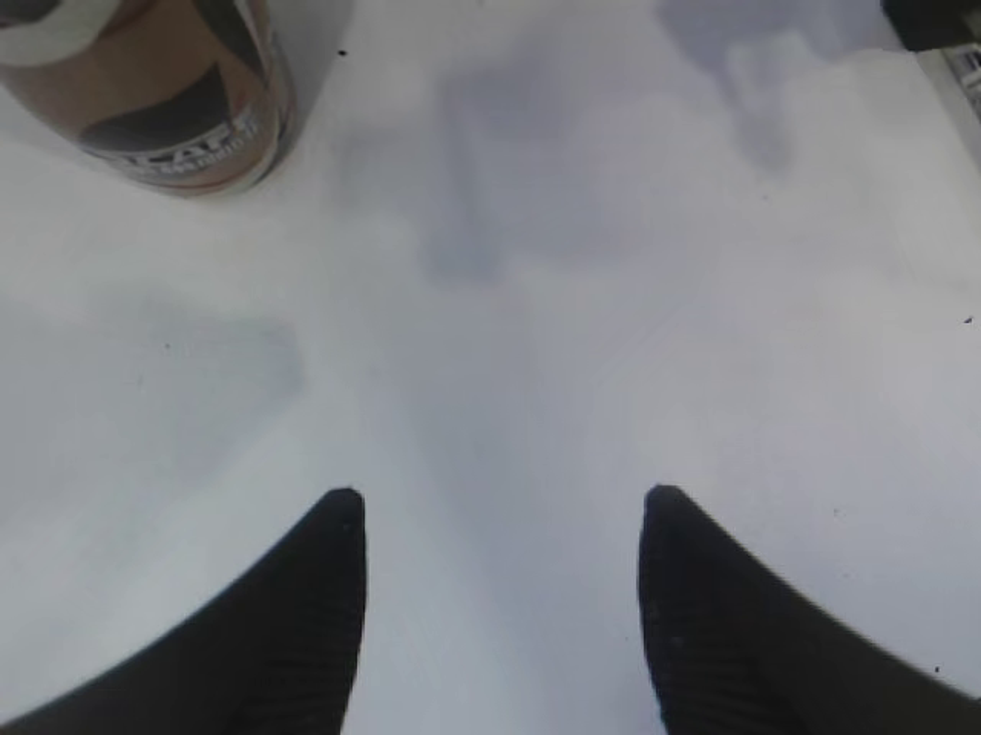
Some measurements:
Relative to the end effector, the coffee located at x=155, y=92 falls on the left.
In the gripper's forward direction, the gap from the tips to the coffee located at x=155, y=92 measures 51 mm.
